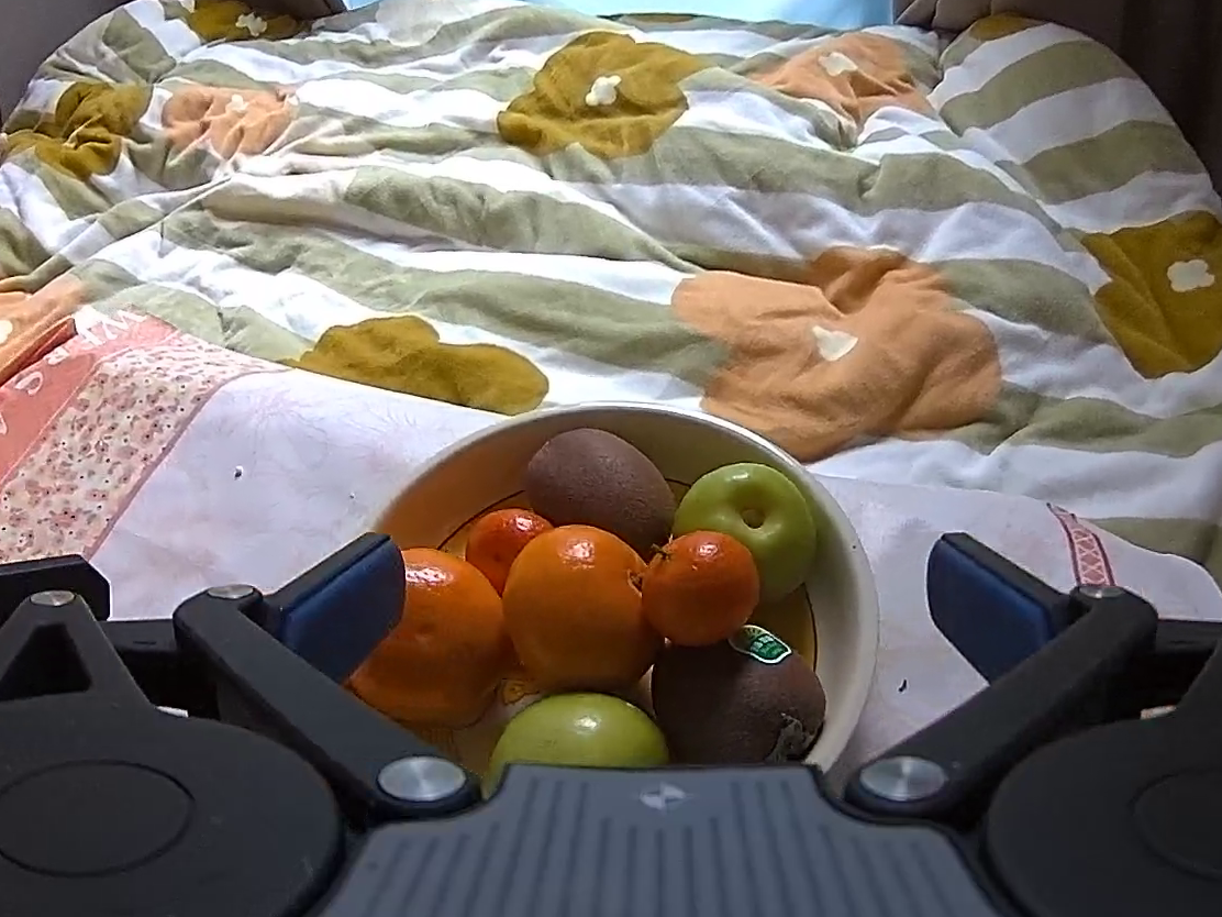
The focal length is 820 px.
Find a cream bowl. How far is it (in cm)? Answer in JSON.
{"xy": [852, 551], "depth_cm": 28.6}
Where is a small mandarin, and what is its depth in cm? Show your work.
Location: (700, 586)
Endpoints: (656, 633), (743, 545)
Size in the image = sqrt((743 - 656)**2 + (633 - 545)**2) = 124 px
Real size ~ 3.9 cm
Depth = focal length * real size / size in the image = 820 * 3.9 / 124 = 25.8 cm
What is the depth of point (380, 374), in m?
0.70
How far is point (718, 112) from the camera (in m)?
0.87
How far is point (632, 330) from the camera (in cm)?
68.5
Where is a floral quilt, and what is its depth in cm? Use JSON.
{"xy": [602, 199], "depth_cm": 85.3}
